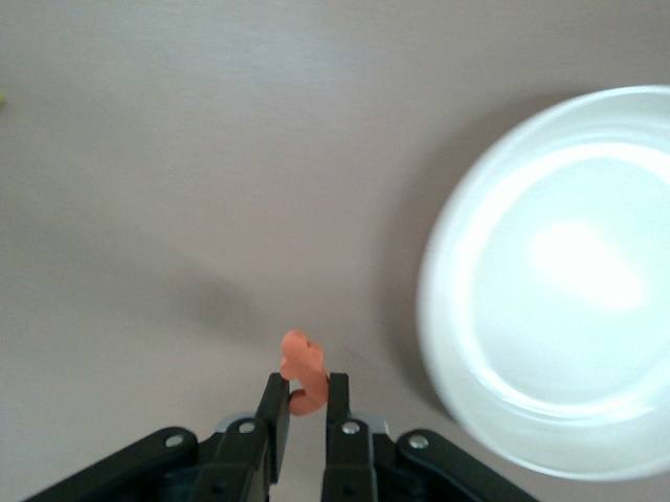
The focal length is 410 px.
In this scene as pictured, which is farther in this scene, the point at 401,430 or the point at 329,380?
the point at 401,430

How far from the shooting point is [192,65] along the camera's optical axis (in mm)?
197

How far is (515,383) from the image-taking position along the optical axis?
0.221m

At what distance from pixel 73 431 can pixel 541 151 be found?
289 mm

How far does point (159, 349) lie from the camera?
21.8 centimetres

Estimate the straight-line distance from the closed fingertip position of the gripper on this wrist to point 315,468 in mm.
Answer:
94

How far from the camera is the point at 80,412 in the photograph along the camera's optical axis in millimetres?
222

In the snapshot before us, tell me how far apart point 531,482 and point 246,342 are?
0.188 metres

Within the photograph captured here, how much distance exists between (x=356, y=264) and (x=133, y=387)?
14.0 centimetres

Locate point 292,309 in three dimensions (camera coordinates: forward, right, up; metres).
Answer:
(0.217, -0.024, -0.030)

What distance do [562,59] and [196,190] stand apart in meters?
0.197

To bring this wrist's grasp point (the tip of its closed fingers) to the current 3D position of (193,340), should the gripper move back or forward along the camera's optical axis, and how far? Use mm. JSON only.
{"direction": "forward", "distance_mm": 54}

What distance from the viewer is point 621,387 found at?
8.82 inches

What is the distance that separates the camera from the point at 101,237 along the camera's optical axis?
20.8 centimetres

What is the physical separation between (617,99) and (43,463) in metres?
0.352

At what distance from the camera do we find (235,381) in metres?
0.223

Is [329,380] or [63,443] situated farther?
[63,443]

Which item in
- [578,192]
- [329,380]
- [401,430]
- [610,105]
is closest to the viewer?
[329,380]

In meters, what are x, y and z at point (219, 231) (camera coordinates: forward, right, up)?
(0.210, -0.061, 0.011)

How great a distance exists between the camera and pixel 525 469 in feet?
0.778

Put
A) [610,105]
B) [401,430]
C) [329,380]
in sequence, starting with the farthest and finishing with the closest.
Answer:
1. [401,430]
2. [610,105]
3. [329,380]

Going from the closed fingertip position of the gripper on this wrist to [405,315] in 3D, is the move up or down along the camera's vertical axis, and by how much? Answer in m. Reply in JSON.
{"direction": "up", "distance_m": 0.026}

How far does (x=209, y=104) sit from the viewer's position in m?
0.200

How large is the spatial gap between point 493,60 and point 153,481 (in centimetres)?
22.1

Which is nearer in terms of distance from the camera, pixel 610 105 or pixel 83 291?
pixel 610 105

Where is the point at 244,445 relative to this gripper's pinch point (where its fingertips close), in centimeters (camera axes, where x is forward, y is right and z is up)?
(-5.3, -1.5, 0.7)

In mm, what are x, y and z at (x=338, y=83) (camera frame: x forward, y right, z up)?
(200, 1, 84)
